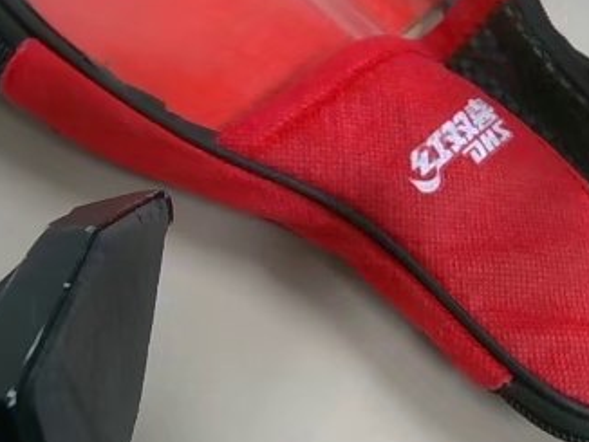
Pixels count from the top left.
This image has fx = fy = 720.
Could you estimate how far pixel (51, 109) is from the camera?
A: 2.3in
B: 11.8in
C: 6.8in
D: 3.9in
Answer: C
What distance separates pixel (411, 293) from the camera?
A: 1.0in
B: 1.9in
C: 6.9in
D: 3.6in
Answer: C
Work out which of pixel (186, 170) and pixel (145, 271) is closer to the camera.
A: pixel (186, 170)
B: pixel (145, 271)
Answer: B
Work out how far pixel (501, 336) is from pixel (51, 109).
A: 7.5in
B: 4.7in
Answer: B
